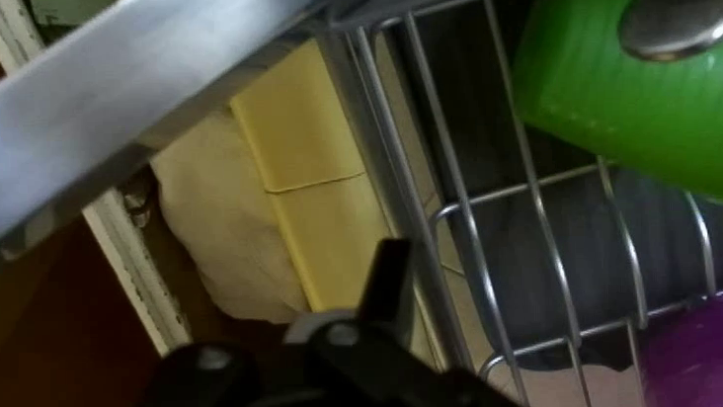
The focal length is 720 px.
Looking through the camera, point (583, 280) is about 33.4cm away.
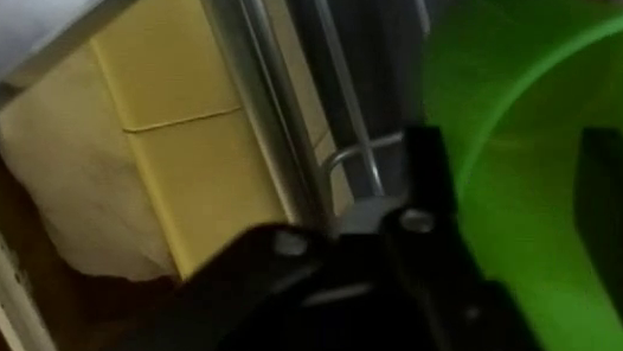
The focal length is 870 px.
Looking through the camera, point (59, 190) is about 55.5cm away.
